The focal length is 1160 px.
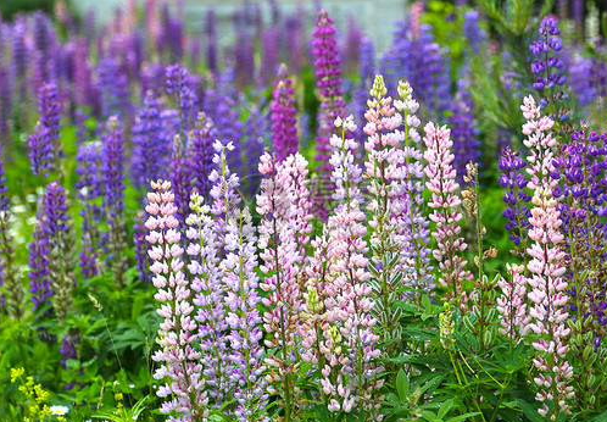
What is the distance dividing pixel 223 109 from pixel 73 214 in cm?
168

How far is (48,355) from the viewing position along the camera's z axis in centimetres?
495

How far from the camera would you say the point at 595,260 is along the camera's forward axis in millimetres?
3634

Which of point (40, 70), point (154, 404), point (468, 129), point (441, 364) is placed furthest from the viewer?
point (40, 70)

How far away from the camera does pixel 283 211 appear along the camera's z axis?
142 inches

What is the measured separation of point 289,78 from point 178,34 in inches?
292

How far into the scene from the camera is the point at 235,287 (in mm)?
3654

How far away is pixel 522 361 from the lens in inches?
136

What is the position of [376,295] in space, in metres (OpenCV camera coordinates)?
(0.23, 0.27, 3.65)

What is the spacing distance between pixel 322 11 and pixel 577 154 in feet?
5.57

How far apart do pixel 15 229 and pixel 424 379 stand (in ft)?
14.7

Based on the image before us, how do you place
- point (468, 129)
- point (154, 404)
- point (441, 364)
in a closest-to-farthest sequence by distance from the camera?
point (441, 364) < point (154, 404) < point (468, 129)

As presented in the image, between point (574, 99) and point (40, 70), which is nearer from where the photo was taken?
point (574, 99)

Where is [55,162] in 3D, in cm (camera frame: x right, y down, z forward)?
(-125, -24, 588)

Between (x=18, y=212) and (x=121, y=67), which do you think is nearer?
(x=18, y=212)

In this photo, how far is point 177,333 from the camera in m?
3.69

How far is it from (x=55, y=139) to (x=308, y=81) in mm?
4627

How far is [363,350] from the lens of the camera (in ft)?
11.3

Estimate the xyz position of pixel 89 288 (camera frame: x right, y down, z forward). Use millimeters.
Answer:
(-940, 340, 5137)

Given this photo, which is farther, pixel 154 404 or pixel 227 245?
pixel 154 404

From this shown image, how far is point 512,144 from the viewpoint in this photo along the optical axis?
5.46 meters

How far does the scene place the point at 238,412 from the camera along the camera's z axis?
350 centimetres

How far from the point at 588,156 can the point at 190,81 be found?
2.52 metres
